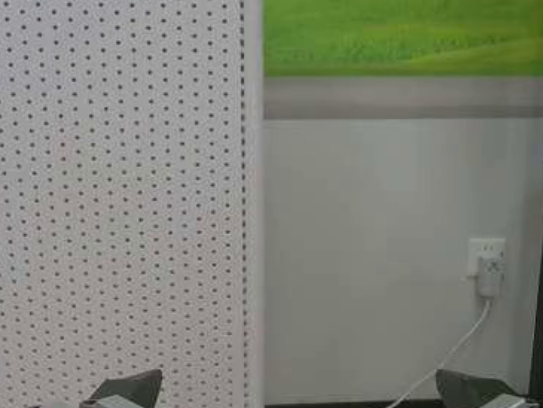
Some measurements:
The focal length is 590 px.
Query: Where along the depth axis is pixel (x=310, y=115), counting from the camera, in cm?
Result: approximately 121.0 centimetres
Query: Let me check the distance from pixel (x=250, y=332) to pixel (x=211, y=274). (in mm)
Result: approximately 89 millimetres
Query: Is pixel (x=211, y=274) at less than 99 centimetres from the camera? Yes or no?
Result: yes
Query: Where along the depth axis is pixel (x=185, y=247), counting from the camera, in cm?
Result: approximately 69.9 centimetres
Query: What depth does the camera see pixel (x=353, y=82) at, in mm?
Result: approximately 1207 millimetres
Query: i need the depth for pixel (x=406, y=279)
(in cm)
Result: approximately 127.2 centimetres
